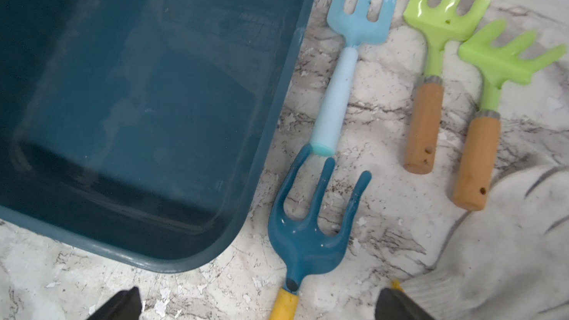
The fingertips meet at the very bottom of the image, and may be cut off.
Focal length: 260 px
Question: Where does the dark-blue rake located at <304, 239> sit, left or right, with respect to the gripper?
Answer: right

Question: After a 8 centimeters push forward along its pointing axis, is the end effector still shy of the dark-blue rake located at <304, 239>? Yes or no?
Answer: yes

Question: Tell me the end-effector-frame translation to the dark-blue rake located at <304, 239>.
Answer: 4.3 centimeters right / 6.6 centimeters down / 10.6 centimeters forward

